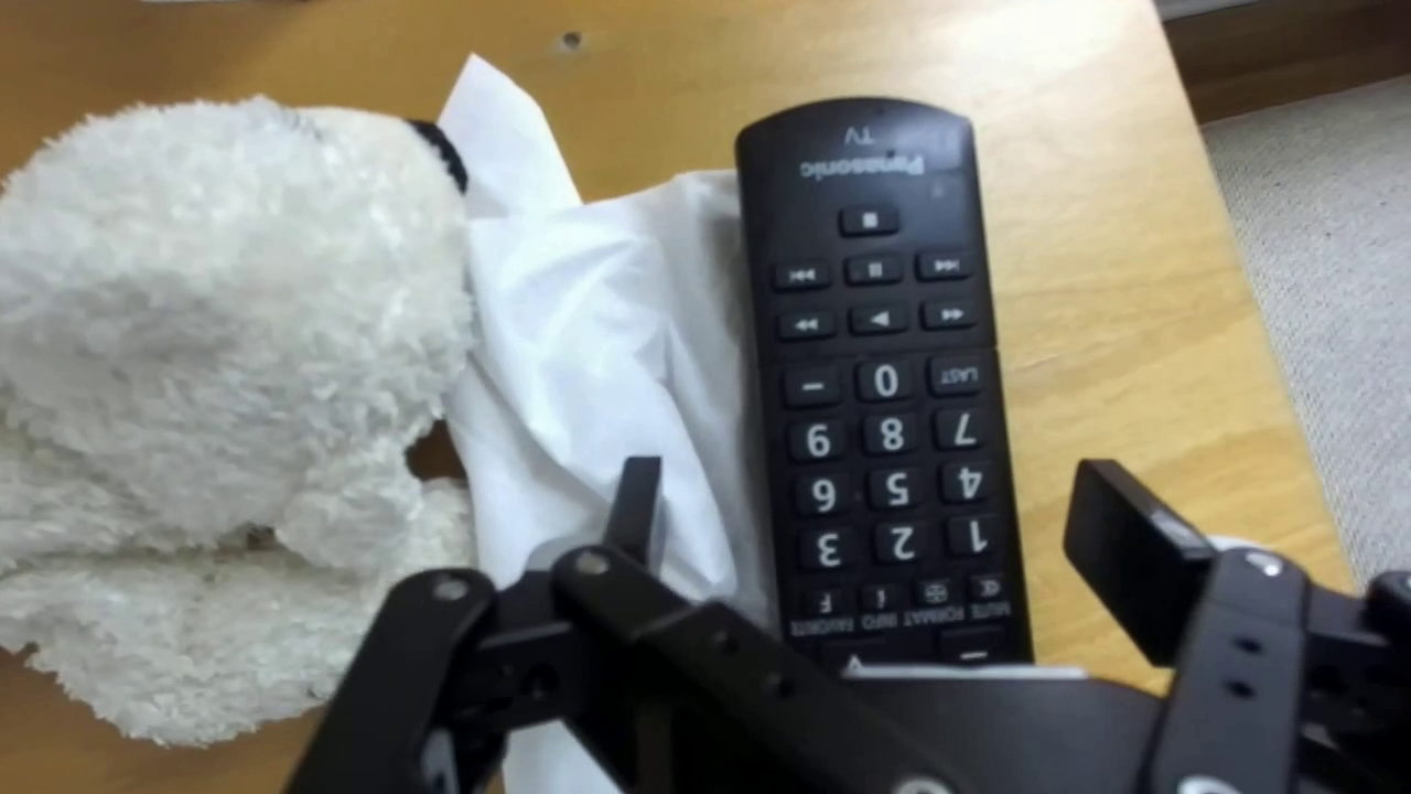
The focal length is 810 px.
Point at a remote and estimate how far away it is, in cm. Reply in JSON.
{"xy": [898, 560], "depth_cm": 15.5}
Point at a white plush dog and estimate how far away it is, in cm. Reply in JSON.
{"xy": [237, 301], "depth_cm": 10.5}
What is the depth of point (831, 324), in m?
0.159
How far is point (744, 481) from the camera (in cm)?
16.8
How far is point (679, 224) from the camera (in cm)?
17.7
